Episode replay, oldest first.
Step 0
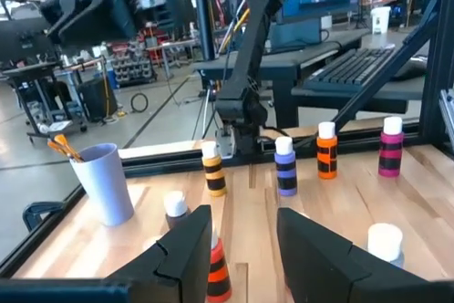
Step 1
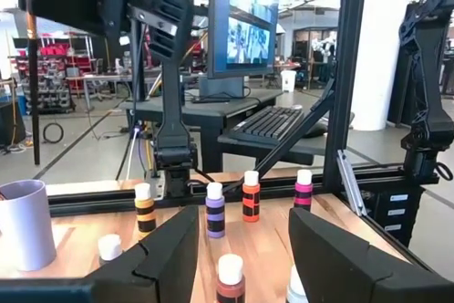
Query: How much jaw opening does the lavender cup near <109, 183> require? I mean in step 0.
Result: 2.6 in wide.
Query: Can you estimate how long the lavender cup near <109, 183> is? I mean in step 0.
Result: My estimate is 5.6 in.
